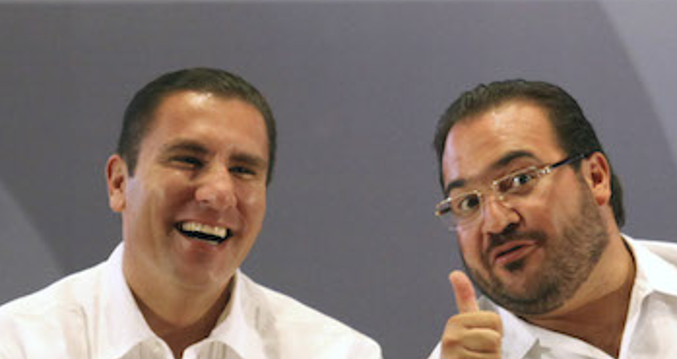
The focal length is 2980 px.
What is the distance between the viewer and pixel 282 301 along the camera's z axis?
23.2ft

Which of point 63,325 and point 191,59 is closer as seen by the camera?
point 63,325

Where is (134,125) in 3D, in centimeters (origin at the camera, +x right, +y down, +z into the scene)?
(-47, -13, 694)

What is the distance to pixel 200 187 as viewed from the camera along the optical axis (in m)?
6.60

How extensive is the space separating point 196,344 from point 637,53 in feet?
5.83

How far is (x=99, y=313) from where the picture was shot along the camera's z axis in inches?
265

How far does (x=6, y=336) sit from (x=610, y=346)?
1.43 m

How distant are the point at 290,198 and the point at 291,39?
42cm

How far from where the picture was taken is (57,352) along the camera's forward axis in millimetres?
6500

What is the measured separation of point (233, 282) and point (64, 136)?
100 centimetres

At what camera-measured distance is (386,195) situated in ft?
25.5

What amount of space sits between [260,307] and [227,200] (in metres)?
0.45

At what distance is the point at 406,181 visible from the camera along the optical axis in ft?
25.6

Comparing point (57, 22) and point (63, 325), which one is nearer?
point (63, 325)

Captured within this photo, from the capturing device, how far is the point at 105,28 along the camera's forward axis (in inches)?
307

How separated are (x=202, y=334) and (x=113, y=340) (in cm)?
33

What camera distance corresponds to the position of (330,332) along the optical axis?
6823mm

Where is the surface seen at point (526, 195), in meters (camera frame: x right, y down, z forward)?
(0.43, 0.04, 6.75)

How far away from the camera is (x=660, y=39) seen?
25.8ft

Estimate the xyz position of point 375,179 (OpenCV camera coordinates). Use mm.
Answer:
(96, 0, 7790)
